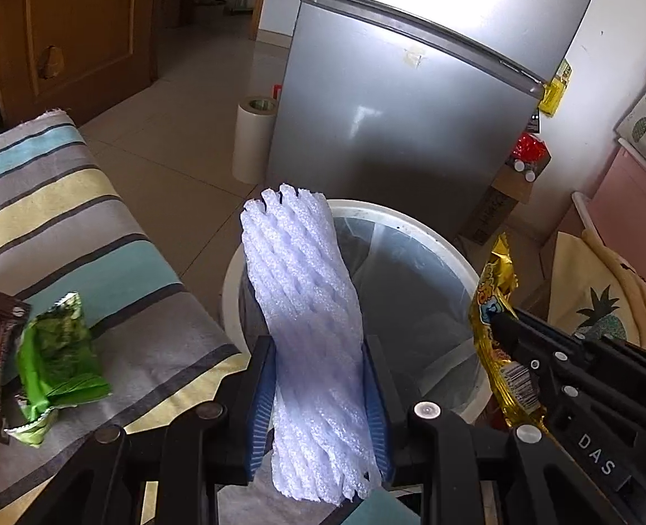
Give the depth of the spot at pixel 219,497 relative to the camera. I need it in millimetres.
About 126 mm
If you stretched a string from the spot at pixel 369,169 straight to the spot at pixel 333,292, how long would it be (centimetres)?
About 62.7 cm
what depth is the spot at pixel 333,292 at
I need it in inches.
About 4.7 in
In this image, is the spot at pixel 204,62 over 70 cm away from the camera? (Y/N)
Y
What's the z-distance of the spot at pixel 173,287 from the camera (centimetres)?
About 19.4 cm
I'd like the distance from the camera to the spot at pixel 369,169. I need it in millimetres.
About 703 mm
